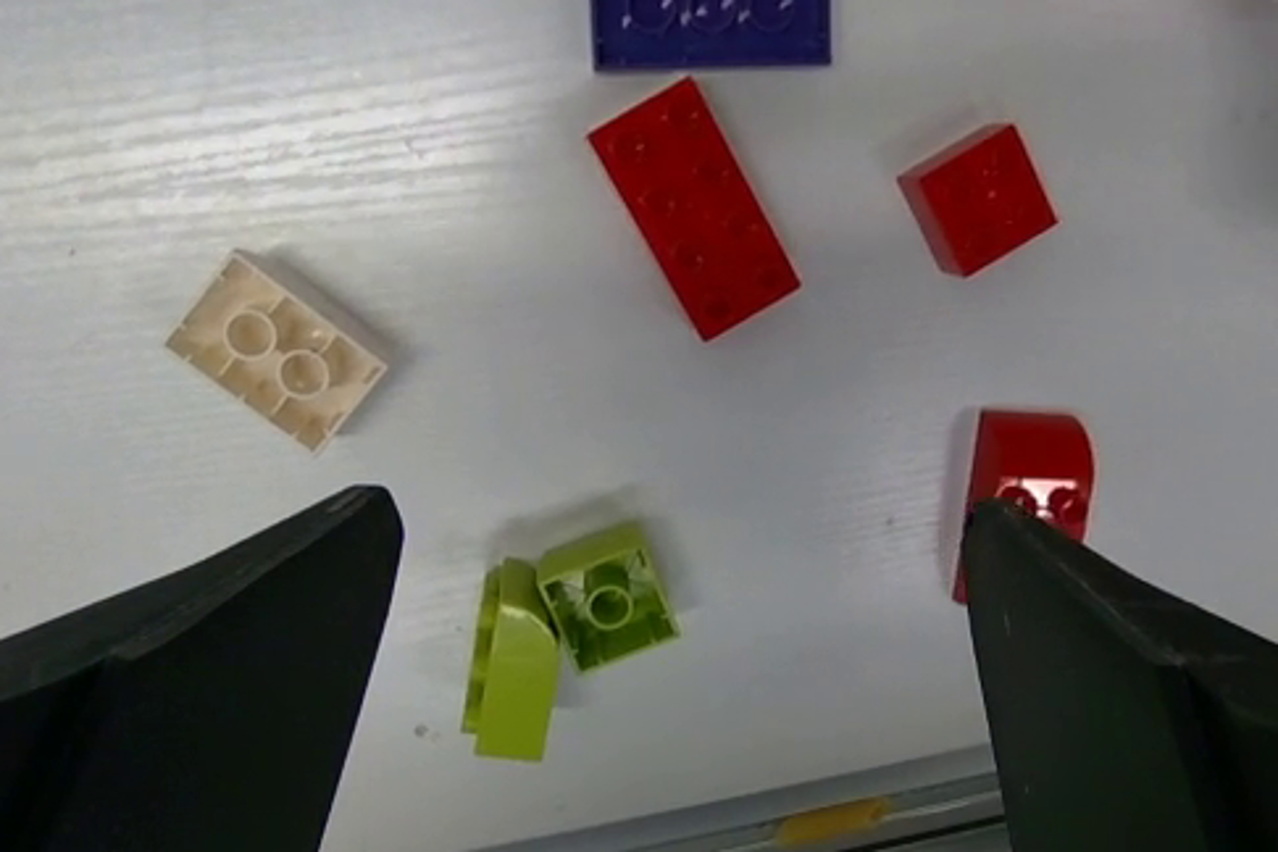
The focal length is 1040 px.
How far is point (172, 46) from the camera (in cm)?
26.0
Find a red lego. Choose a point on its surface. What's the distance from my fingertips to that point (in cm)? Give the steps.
Where the fingertips would meet: at (667, 517), depth ≈ 14.9 cm
Red lego: at (666, 156), depth ≈ 26.8 cm
Forward = object depth - fingertip depth = 26.8 - 14.9 = 11.9 cm
Right of the fingertips ≈ -0.5 cm
Down from the fingertips ≈ -8.0 cm
Straight-line distance = sqrt(forward^2 + right^2 + down^2) = sqrt(11.9^2 + (-0.5)^2 + (-8.0)^2) = 14.3 cm
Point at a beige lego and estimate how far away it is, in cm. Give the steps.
Position in the image: (256, 337)
Edges: (203, 294), (357, 405)
Apparent size = sqrt((357 - 203)^2 + (405 - 294)^2) = 190 px
Actual size ≈ 4.6 cm
Depth = focal length * actual size / apparent size = 1040 * 4.6 / 190 = 25.2 cm
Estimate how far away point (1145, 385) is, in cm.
32.5
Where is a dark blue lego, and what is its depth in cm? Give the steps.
Position in the image: (700, 3)
Edges: (592, 6), (829, 6)
Apparent size = 829 - 592 = 237 px
Actual size ≈ 6.3 cm
Depth = focal length * actual size / apparent size = 1040 * 6.3 / 237 = 27.6 cm
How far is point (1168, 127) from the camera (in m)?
0.307
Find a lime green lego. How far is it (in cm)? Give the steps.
Position in the image: (600, 587)
Edges: (584, 540), (627, 653)
Apparent size = sqrt((627 - 584)^2 + (653 - 540)^2) = 121 px
Actual size ≈ 3.4 cm
Depth = focal length * actual size / apparent size = 1040 * 3.4 / 121 = 29.2 cm
